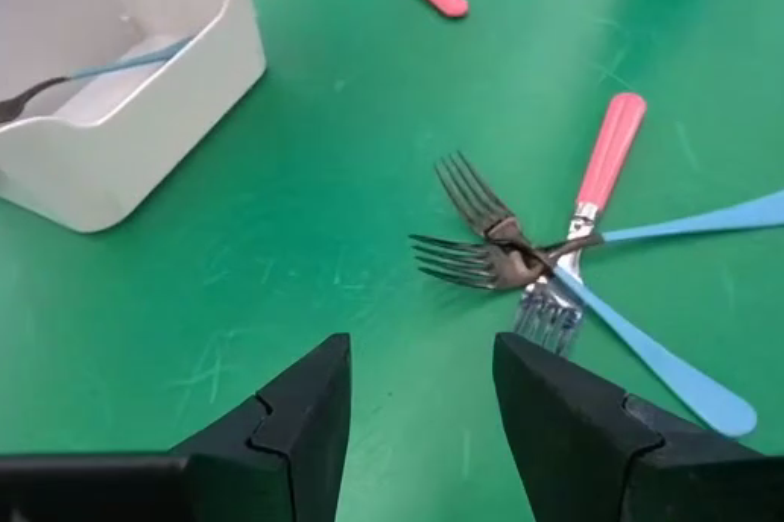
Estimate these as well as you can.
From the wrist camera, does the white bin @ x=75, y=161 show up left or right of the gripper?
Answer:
Left.
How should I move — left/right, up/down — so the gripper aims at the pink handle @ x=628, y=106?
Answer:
Right by 0.131 m, then up by 0.048 m.
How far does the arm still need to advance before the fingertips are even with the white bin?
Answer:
Approx. 0.150 m.
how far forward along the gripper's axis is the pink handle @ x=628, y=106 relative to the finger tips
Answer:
Approx. 0.196 m.
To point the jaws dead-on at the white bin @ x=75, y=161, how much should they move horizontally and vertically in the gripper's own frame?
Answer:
Left by 0.162 m, then up by 0.023 m.
